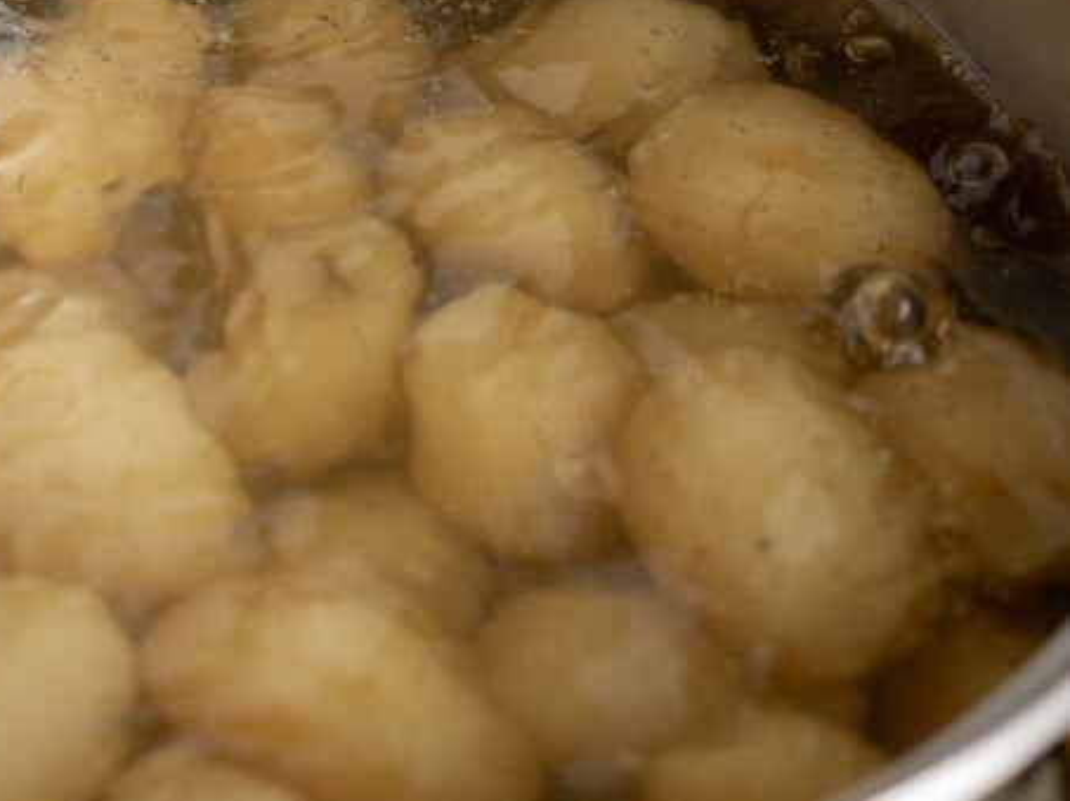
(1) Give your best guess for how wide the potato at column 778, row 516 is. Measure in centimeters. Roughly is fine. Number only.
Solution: 4
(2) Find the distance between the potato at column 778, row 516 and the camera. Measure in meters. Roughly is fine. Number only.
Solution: 0.39
